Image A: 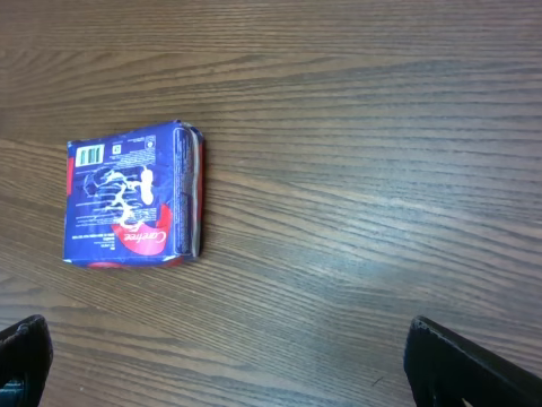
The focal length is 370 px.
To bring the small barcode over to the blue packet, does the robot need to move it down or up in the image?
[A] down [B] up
A
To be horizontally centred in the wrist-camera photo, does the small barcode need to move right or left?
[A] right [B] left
A
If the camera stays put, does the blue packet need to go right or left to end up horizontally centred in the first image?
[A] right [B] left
A
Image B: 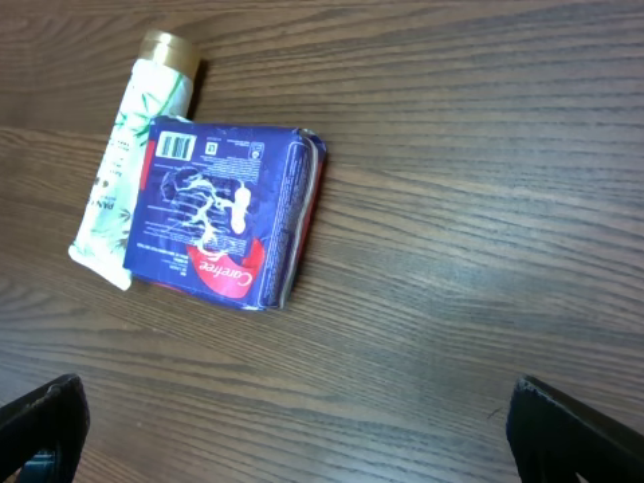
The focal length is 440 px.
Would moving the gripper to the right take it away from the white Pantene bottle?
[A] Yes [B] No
A
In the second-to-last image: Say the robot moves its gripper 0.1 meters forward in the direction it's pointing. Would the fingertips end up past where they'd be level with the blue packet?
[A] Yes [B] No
B
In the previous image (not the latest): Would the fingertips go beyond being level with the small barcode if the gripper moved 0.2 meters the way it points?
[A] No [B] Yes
A
